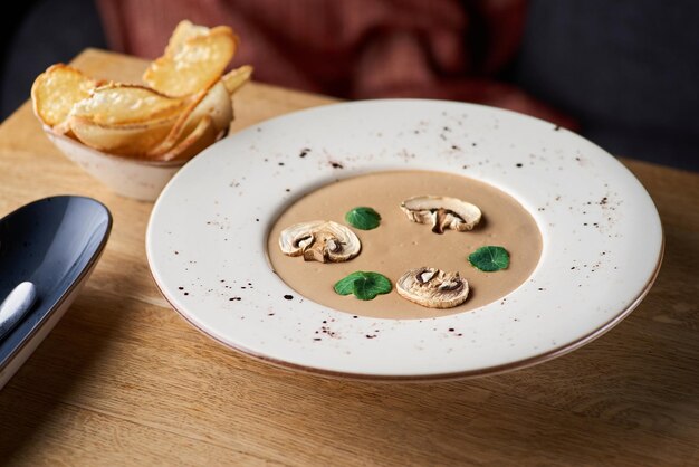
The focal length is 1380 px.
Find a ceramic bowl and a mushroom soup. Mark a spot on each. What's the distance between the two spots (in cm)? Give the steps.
Ceramic bowl: pixel (118, 169), depth ≈ 83.3 cm
Mushroom soup: pixel (408, 240), depth ≈ 75.5 cm
Gap across the image ≈ 17.7 cm
Depth gap = 83.3 - 75.5 = 7.8 cm
Distance = sqrt(gap across the image^2 + depth gap^2) = sqrt(17.7^2 + 7.8^2) = 19.3 cm
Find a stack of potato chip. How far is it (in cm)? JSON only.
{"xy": [152, 106], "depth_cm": 80.9}
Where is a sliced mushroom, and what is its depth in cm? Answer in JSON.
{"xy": [319, 241], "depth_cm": 74.1}
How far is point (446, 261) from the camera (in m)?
0.736
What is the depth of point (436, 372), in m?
0.648
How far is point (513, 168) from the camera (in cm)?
80.8
